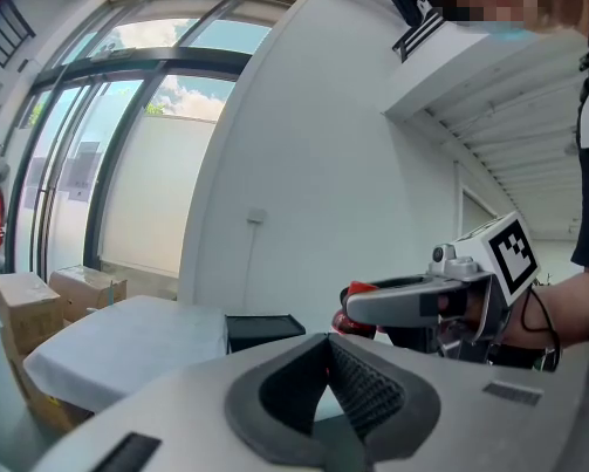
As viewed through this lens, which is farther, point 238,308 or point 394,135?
point 394,135

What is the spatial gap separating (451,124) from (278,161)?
1923 mm

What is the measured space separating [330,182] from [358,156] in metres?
0.338

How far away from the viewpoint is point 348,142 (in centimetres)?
120.0

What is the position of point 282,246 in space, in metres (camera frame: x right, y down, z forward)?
(-0.071, 0.062, 1.057)

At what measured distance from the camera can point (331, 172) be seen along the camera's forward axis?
45.44 inches

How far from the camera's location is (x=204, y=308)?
78.0 cm

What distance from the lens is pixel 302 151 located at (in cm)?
111.7

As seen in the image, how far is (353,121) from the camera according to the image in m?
1.224

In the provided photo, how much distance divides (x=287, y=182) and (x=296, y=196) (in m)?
0.105

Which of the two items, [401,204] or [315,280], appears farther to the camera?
[401,204]

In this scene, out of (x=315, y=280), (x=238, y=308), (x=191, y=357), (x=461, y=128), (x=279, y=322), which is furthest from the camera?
(x=461, y=128)

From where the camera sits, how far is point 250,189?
1.035 metres

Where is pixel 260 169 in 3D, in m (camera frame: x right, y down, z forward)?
(-0.211, -0.405, 1.054)

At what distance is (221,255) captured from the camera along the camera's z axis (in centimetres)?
97.9

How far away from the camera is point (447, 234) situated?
4.651ft

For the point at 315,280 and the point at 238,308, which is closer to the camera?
the point at 238,308

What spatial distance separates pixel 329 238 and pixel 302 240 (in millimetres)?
181

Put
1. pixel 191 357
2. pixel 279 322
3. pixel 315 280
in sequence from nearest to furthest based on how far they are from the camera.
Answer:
pixel 191 357 < pixel 279 322 < pixel 315 280

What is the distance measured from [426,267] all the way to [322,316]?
3.536ft

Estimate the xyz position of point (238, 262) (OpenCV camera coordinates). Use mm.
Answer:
(-323, 151, 996)

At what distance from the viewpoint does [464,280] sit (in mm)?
108

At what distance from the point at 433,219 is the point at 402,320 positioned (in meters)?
1.772
